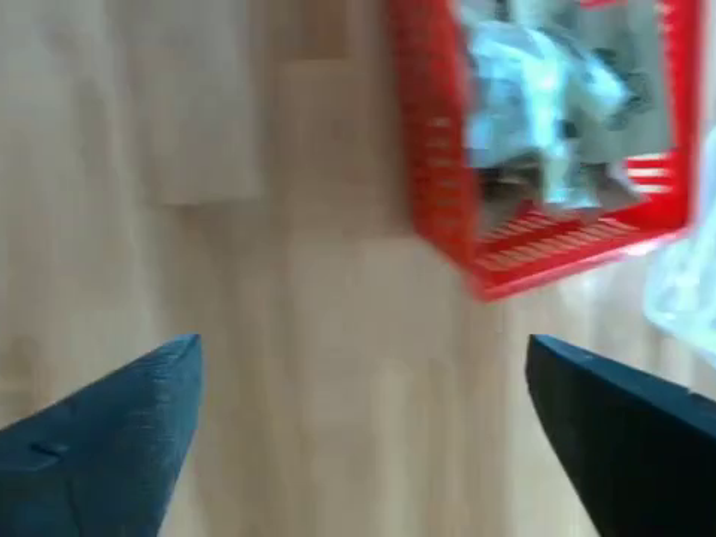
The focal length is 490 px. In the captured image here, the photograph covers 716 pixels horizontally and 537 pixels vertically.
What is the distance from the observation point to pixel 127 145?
0.539 ft

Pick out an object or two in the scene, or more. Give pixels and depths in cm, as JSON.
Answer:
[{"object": "basket", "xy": [542, 149], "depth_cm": 18.9}]

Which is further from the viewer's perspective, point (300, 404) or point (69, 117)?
point (300, 404)

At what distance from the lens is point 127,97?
0.162m

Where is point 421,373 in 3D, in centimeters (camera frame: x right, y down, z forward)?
(3.0, 5.0, 23.3)

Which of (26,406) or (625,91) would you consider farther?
(625,91)

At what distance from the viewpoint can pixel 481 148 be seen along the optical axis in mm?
176

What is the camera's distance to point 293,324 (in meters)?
0.202

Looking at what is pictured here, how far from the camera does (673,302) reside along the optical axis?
29.9cm

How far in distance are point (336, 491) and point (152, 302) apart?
0.123 metres

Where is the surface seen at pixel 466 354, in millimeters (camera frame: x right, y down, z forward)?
(53, 42, 242)

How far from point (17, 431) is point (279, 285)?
5.39 inches

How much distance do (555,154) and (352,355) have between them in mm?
117

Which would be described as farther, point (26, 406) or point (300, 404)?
point (300, 404)

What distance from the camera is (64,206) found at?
6.26 inches

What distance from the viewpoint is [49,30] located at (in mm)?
149

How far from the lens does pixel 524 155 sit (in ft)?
0.620

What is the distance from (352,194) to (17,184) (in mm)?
122
